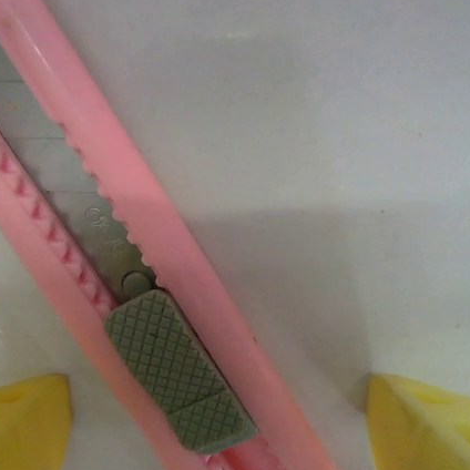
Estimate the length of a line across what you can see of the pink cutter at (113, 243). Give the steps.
True size ~ 2.9 cm
Edges: (42, 289), (173, 206)
Apparent size = sqrt((173 - 42)**2 + (289 - 206)**2) = 155 px
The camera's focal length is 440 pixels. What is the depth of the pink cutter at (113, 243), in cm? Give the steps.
Depth = focal length * true size / apparent size = 440 * 2.9 / 155 = 8.2 cm
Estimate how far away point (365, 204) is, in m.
0.079
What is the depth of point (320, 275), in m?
0.083
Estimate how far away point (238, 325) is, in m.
0.082
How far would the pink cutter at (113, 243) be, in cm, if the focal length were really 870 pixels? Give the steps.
Depth = focal length * true size / apparent size = 870 * 2.9 / 155 = 16.3 cm
